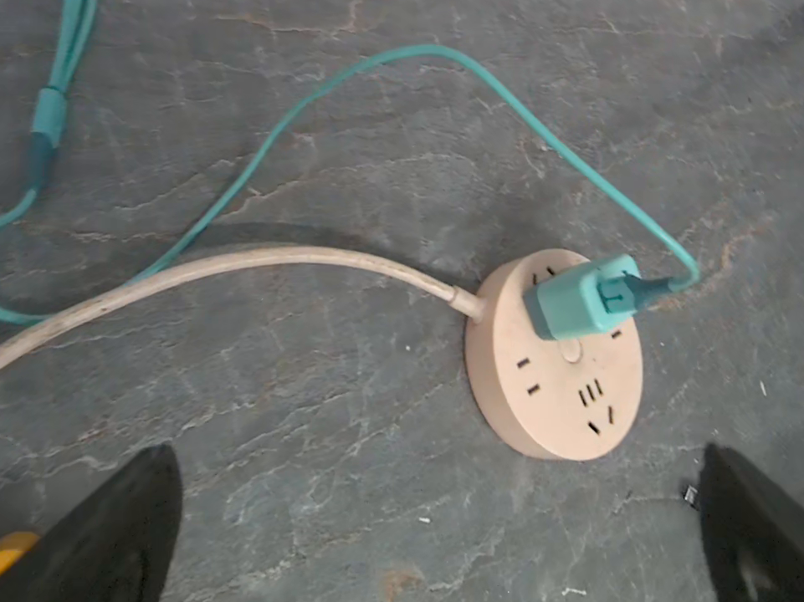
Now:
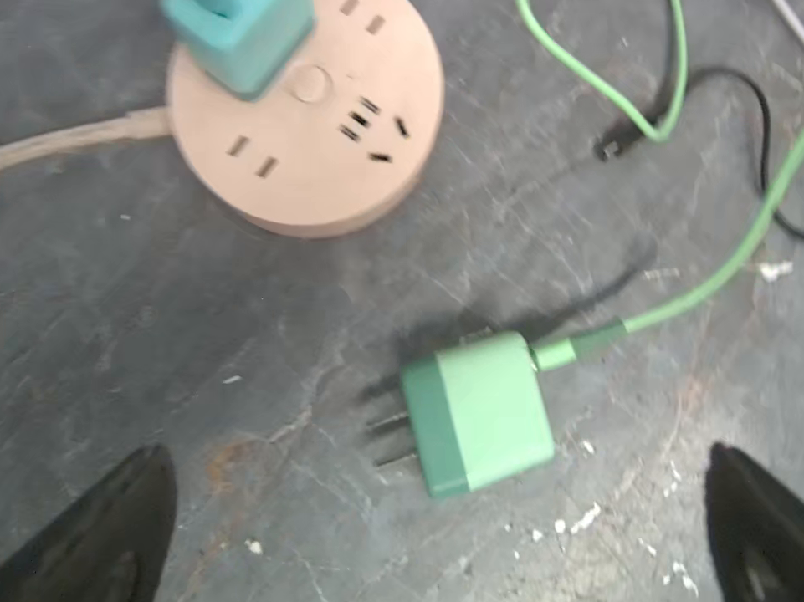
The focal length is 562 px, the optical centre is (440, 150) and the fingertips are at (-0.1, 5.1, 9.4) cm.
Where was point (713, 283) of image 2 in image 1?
out of view
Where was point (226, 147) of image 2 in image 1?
[517, 359]
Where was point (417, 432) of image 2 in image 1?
out of view
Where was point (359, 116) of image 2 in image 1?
[591, 391]
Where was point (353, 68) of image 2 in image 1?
[597, 355]
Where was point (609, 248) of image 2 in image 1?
[669, 579]
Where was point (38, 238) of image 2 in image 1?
[352, 326]
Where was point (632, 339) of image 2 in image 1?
out of view
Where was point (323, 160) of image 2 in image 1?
[564, 406]
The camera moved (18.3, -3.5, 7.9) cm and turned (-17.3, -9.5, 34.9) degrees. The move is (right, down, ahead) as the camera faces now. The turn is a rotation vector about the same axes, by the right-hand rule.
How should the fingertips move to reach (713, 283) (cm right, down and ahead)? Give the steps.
Match in image 1: out of view, so can't triangulate
Depth by eye ≈ 23.8 cm
Right of the camera ≈ 11.6 cm
Down from the camera ≈ 5.3 cm
Offset = (right, down, depth) − fingertips = (11.6, 5.3, 23.8) − (-0.1, 5.1, 9.4) = (11.7, 0.2, 14.4) cm
Between the fingers? no
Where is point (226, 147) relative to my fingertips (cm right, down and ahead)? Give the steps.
Match in image 1: (517, 359)
Lens distortion: small
Without the rotation = (517, 359) rotated by (17.3, 9.5, -34.9) degrees = (662, 88)
Shift in x = 662 − 226 = 436 px
Pixels from centre = 662 − 440 = 222 px
Depth = (focal length × move right − pixels from centre × move ahead) ÷ shift = (562 × 18.3 − 222 × 7.9) ÷ 436 = (10284.6 − 1753.8) ÷ 436 = 8530.8 ÷ 436 = 19.6 cm
Right of the camera = (x − centre x) × depth ÷ focal length = (226 − 440) × 19.6 ÷ 562 = -7.5 cm
Down from the camera = (y − centre y) × depth ÷ focal length = (147 − 150) × 19.6 ÷ 562 = -0.1 cm
Offset = (right, down, depth) − fingertips = (-7.5, -0.1, 19.6) − (-0.1, 5.1, 9.4) = (-7.4, -5.2, 10.2) cm
Between the fingers? no
